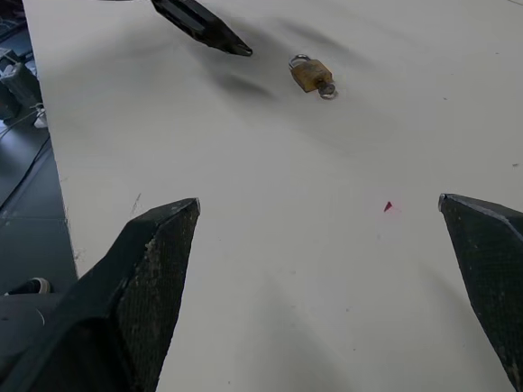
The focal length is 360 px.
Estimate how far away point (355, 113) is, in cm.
24.2
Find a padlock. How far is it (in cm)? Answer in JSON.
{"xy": [311, 75], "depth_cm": 26.1}
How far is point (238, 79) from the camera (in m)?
0.284
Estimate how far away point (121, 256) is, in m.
0.066
